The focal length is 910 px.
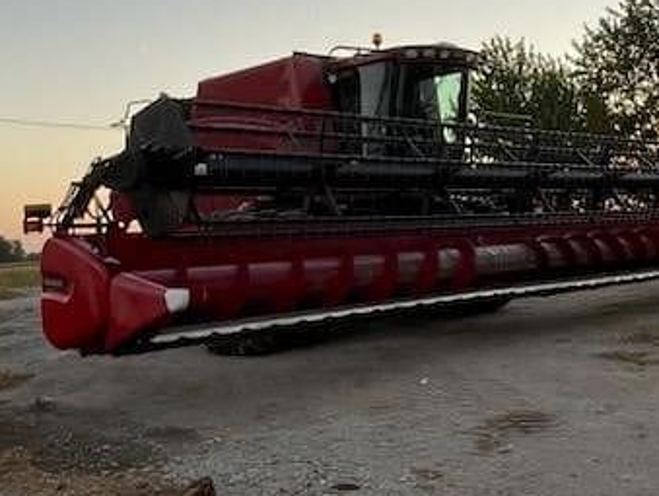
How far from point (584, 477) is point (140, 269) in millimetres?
3811

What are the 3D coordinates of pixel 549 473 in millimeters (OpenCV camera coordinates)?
(1159, 1189, 4781)

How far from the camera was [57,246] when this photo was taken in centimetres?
727

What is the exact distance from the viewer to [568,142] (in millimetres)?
10733

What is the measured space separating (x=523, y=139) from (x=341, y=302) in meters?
3.31

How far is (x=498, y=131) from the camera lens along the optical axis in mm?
9388

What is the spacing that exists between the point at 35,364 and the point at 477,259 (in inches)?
195

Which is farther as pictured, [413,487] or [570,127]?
[570,127]

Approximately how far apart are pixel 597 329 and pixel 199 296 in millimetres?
4712

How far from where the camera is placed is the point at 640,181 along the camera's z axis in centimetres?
1128

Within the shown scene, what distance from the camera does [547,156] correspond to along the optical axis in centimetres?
1030

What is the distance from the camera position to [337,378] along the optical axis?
804 cm

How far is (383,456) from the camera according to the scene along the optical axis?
5.44 m

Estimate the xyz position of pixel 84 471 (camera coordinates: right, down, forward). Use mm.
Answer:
(-1427, 1311, 5652)

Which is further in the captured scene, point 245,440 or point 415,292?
point 415,292

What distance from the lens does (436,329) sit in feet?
34.7

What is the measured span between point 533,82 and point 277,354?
88.3 ft

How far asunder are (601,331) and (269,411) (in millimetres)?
4285

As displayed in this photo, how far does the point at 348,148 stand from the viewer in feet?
31.3

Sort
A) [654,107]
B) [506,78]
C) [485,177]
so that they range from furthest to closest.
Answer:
1. [506,78]
2. [654,107]
3. [485,177]

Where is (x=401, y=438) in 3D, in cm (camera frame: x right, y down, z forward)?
(46, 120, 584)

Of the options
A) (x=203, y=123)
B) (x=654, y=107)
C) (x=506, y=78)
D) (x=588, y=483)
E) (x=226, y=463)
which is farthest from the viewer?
(x=506, y=78)

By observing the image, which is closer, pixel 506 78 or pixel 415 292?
pixel 415 292
